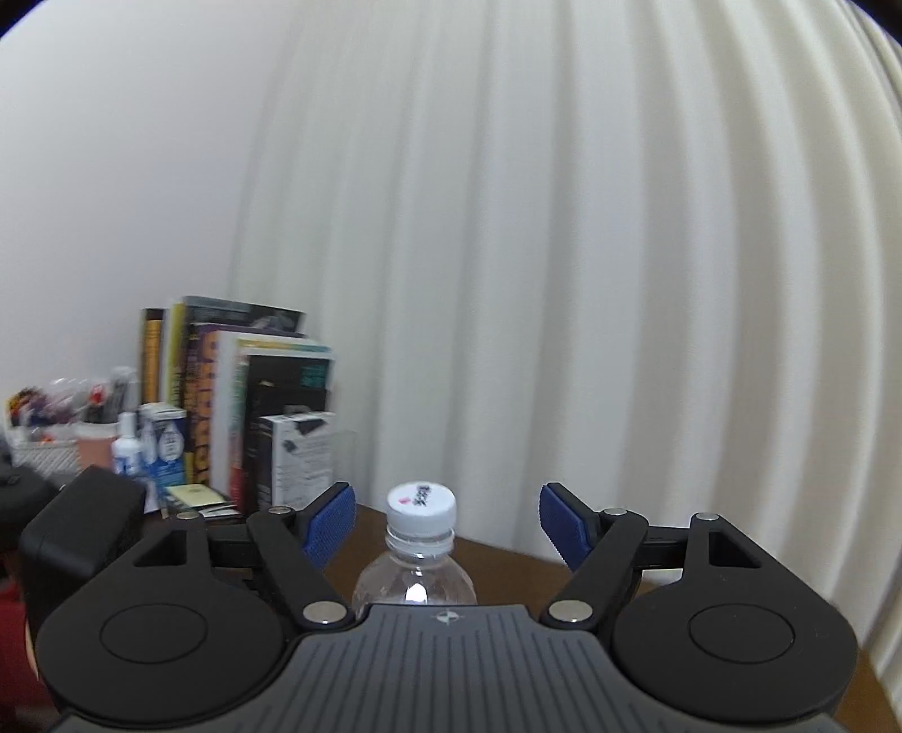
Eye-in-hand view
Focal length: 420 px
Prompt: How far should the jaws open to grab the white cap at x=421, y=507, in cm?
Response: 2.9 centimeters

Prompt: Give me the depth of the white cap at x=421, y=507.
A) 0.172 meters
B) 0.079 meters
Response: A

